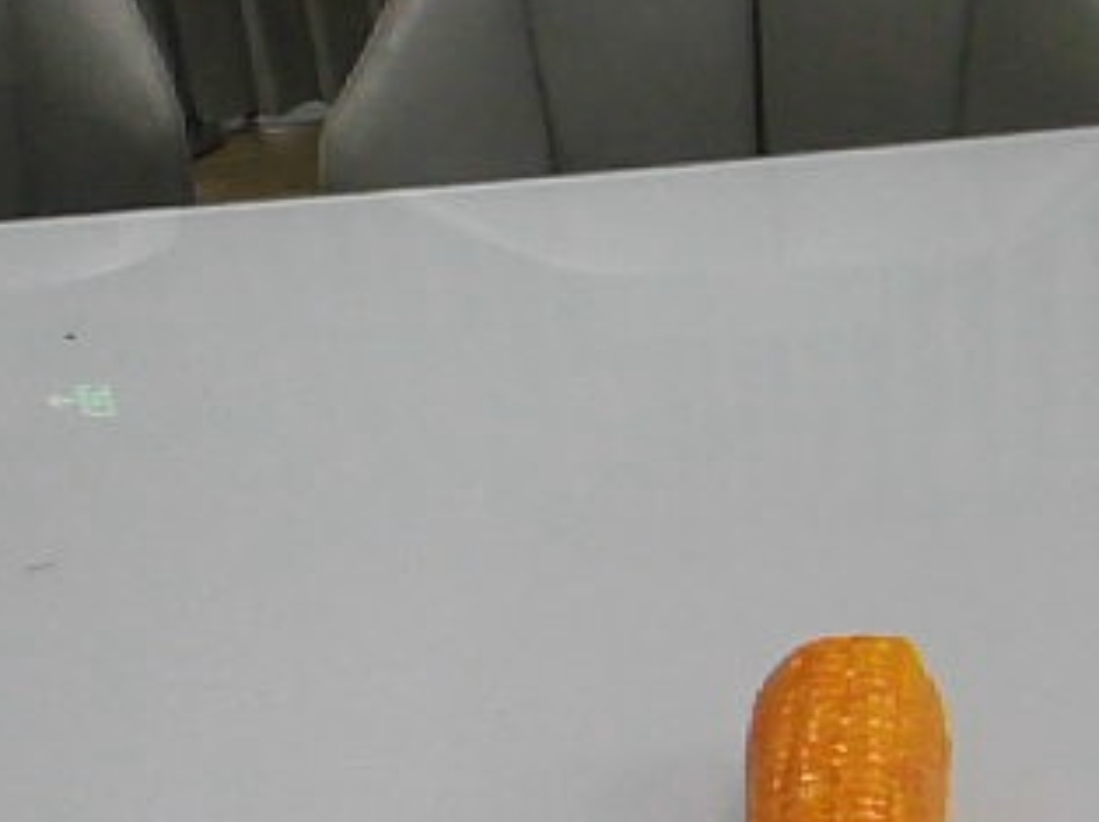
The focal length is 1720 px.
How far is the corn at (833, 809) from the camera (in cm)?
34.7
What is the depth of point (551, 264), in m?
0.757
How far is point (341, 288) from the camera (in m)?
0.757
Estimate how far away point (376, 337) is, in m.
0.703
